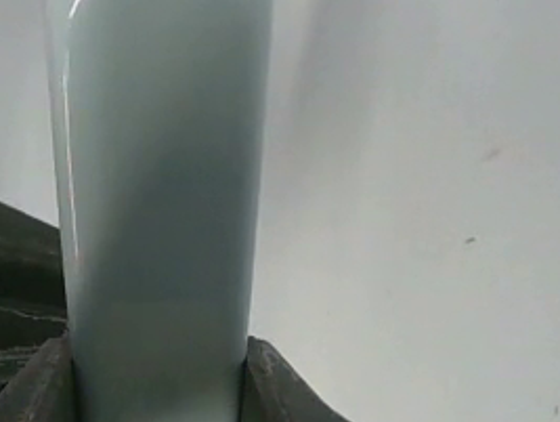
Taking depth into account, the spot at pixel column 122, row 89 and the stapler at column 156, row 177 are 13 mm apart.
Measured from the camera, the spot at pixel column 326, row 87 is 300 mm away.
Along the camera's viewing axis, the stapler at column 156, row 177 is 110 mm out.
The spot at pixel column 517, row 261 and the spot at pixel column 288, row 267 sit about 90 mm from each other.
